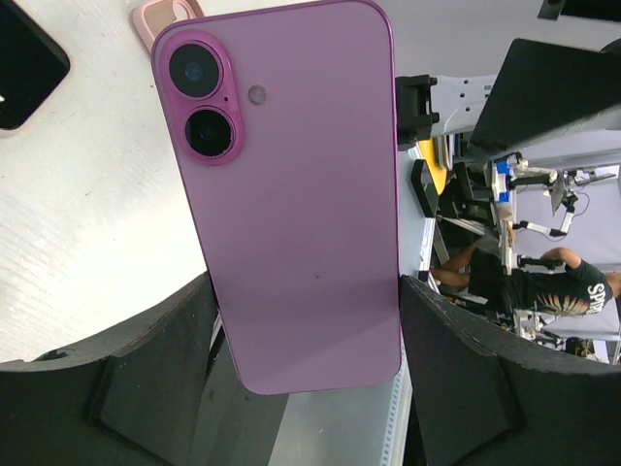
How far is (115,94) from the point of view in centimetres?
27.9

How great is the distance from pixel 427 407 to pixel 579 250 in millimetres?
3878

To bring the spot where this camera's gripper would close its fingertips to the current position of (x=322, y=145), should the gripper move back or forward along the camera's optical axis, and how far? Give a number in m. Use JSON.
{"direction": "back", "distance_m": 0.027}

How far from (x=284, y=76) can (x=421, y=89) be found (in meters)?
0.41

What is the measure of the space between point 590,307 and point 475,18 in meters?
2.81

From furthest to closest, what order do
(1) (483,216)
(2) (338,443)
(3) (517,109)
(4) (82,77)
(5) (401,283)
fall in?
1. (1) (483,216)
2. (2) (338,443)
3. (4) (82,77)
4. (3) (517,109)
5. (5) (401,283)

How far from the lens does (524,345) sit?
0.266 ft

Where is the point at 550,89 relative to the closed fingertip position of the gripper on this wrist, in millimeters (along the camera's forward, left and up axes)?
(24, -111, 86)

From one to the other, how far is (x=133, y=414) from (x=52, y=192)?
0.22m

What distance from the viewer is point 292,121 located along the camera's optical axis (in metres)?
0.12

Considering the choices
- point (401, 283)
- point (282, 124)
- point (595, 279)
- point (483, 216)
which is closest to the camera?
point (282, 124)

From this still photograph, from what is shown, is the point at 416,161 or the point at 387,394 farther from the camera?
the point at 416,161

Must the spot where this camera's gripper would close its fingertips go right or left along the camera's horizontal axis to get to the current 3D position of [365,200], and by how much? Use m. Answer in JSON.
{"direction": "right", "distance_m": 0.020}

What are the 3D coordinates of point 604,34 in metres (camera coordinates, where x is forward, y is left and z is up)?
(0.573, -0.442, 0.310)

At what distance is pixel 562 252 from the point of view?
112.77 inches

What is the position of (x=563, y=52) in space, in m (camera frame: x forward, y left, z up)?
(0.185, -0.123, 0.091)

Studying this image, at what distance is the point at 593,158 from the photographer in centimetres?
264.2

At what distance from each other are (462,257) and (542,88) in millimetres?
3126

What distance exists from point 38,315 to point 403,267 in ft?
2.26

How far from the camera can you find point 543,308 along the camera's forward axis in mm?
2854

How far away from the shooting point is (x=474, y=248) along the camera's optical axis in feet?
9.91

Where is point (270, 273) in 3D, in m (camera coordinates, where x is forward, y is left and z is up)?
(0.141, 0.016, -0.013)

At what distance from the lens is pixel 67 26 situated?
0.25 m

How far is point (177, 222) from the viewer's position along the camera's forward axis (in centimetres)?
32.1

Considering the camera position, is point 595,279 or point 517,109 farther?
point 595,279

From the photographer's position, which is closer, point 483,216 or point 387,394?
point 387,394

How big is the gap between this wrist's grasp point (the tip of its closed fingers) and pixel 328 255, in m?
0.02
